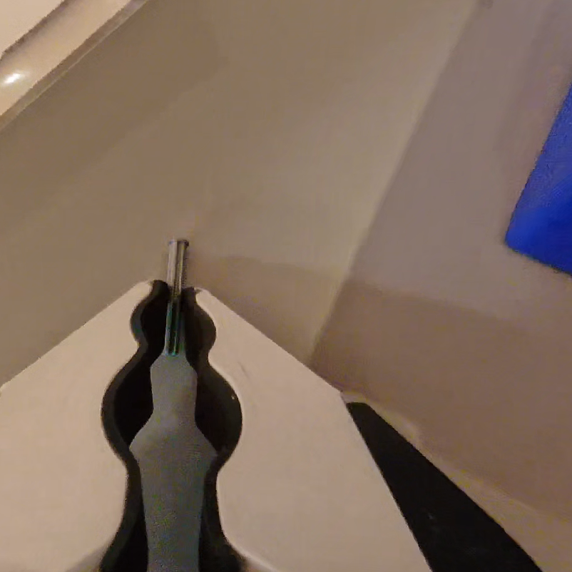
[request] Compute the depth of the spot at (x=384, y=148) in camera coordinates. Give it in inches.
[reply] About 7.0 in from the camera.
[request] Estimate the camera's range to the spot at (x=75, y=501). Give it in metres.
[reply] About 0.070 m from the camera.
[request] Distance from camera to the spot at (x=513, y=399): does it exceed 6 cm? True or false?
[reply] true
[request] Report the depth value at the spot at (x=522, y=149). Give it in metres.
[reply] It's roughly 0.184 m from the lens.
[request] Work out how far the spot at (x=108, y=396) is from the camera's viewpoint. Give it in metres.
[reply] Looks like 0.091 m.
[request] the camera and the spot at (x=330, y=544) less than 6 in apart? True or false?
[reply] true
